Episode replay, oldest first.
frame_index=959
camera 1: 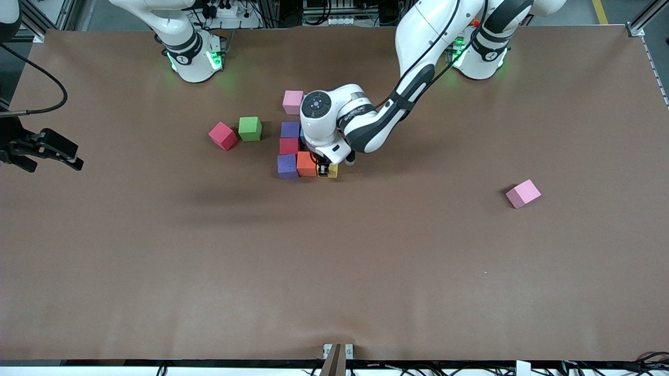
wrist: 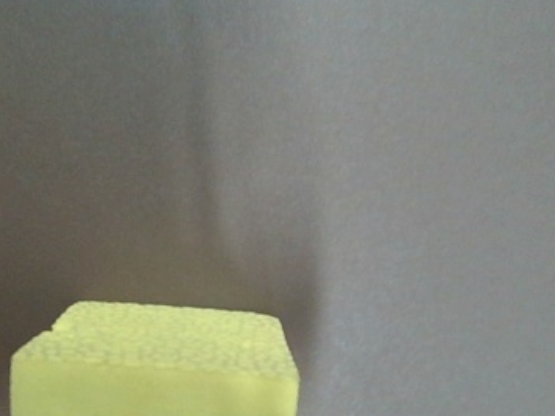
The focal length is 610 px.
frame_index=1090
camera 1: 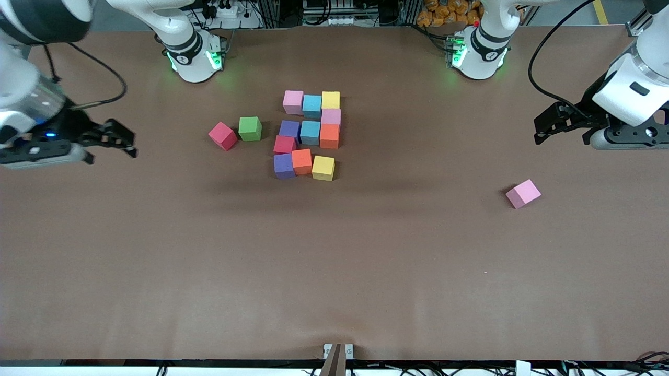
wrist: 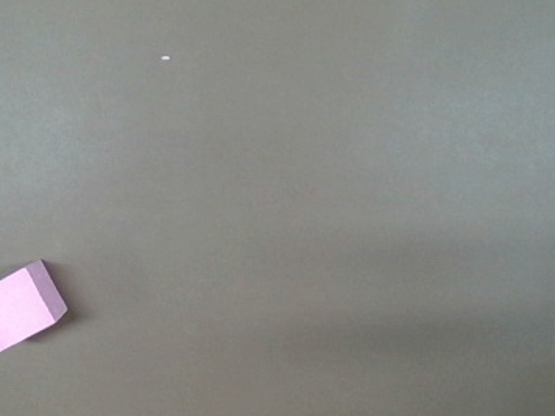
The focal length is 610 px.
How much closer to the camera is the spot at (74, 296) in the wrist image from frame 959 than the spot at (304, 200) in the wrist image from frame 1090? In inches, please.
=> 17.8
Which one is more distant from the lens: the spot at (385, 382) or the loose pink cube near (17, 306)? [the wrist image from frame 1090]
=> spot at (385, 382)
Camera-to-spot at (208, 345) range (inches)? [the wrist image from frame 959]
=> 5.3
